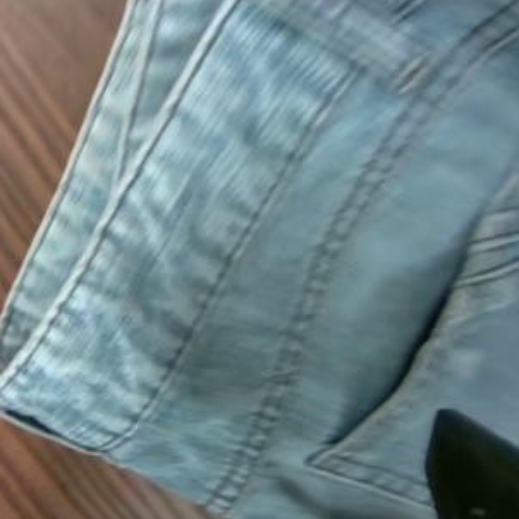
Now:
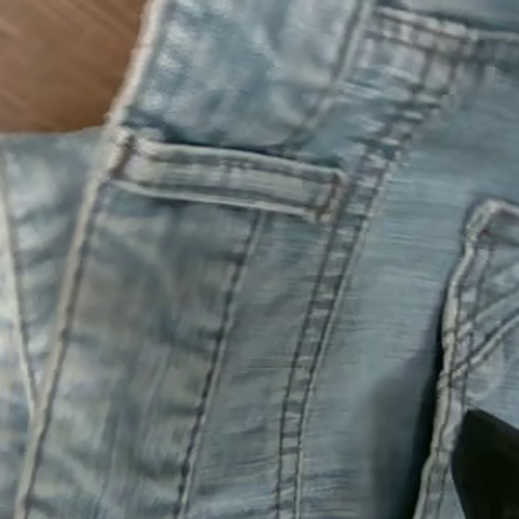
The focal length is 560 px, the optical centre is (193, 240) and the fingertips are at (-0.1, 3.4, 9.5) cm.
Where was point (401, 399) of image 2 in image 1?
[417, 291]
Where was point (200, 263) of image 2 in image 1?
[295, 88]
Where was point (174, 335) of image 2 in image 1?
[256, 142]
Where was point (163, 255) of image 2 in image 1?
[269, 69]
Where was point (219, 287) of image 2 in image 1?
[303, 116]
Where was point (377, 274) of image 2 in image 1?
[433, 161]
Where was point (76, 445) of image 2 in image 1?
[154, 201]
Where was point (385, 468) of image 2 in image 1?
[387, 347]
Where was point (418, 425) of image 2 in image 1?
[425, 317]
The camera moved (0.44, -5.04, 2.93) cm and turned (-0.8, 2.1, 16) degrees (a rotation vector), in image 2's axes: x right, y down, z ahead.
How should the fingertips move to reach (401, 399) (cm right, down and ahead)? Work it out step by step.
Match in image 1: (417, 291)
Lens distortion: small
With the camera's turn undone = (417, 291) rotated by (0.8, -2.1, -16) degrees = (398, 223)
Parallax in y = 223 − 399 = -176 px
Pixels from centre = 223 − 240 = -17 px
Depth = (focal length × move down − pixels from centre × move ahead) ÷ parallax = (560 × (-5.04) − (-17) × 2.93) ÷ (-176) = (-2822.4 − (-49.81)) ÷ (-176) = -2772.59 ÷ (-176) = 15.8 cm
Right of the camera = (x − centre x) × depth ÷ focal length = (401 − 193) × 15.8 ÷ 560 = 5.9 cm
Down from the camera = (y − centre y) × depth ÷ focal length = (399 − 240) × 15.8 ÷ 560 = 4.5 cm
Offset = (right, down, depth) − fingertips = (5.9, 4.5, 15.8) − (-0.1, 3.4, 9.5) = (6.0, 1.1, 6.3) cm
Between the fingers? no
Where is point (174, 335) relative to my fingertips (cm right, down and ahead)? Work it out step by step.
Match in image 1: (256, 142)
Lens distortion: small
With the camera's turn undone = (256, 142) rotated by (0.8, -2.1, -16) degrees = (205, 124)
Parallax in y = 124 − 335 = -211 px
Pixels from centre = 124 − 240 = -116 px
Depth = (focal length × move down − pixels from centre × move ahead) ÷ parallax = (560 × (-5.04) − (-116) × 2.93) ÷ (-211) = (-2822.4 − (-339.88)) ÷ (-211) = -2482.52 ÷ (-211) = 11.8 cm
Right of the camera = (x − centre x) × depth ÷ focal length = (174 − 193) × 11.8 ÷ 560 = -0.4 cm
Down from the camera = (y − centre y) × depth ÷ focal length = (335 − 240) × 11.8 ÷ 560 = 2.0 cm
Offset = (right, down, depth) − fingertips = (-0.4, 2.0, 11.8) − (-0.1, 3.4, 9.5) = (-0.3, -1.4, 2.3) cm
Between the fingers? no
